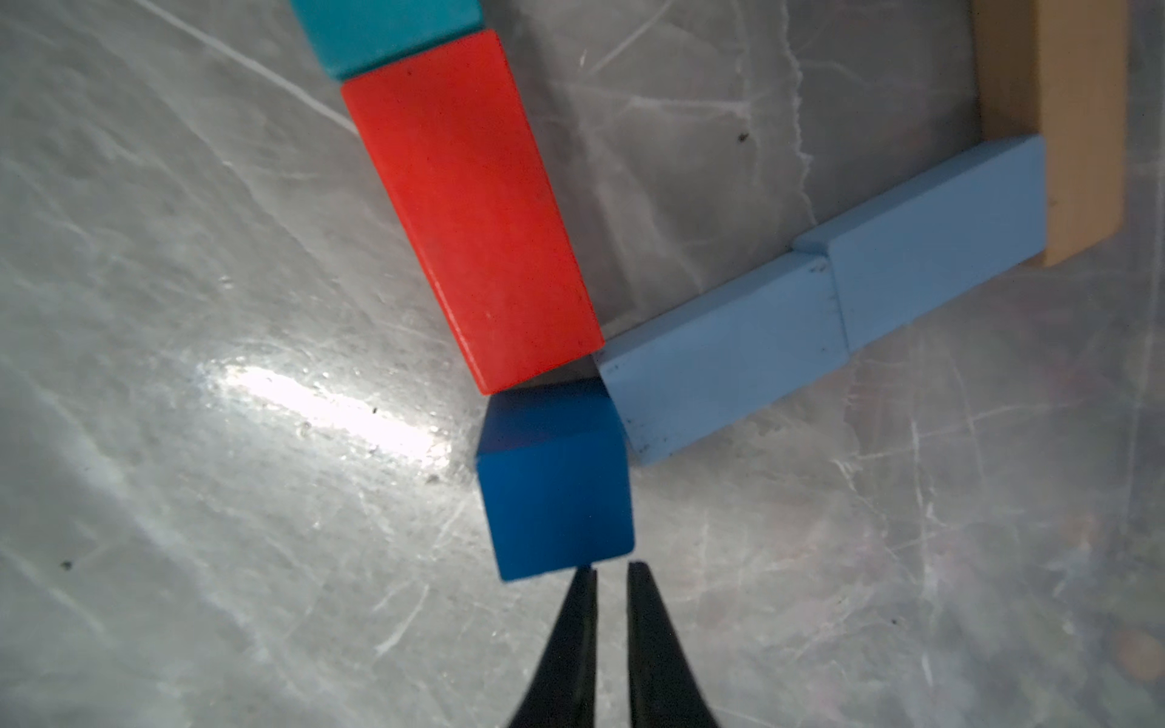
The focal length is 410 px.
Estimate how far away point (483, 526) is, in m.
0.116
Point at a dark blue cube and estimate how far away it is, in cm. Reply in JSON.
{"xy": [554, 485], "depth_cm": 8.2}
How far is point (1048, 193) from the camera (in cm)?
10.4
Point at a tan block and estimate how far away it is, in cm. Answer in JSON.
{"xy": [1072, 125], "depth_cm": 10.0}
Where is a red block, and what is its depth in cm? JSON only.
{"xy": [473, 208], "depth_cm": 7.9}
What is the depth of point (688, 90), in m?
0.095
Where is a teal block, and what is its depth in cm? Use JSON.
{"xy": [384, 31], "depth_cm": 7.0}
